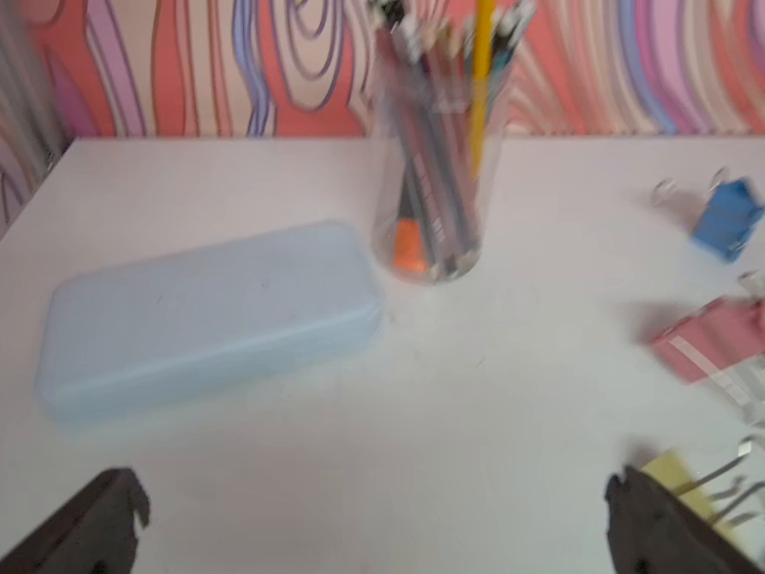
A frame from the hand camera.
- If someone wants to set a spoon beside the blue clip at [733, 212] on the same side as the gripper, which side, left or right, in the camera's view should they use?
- Left
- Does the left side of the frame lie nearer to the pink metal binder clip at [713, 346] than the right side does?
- No
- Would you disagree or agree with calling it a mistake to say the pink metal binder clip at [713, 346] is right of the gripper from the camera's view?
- Disagree
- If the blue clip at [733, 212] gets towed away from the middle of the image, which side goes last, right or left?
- Left
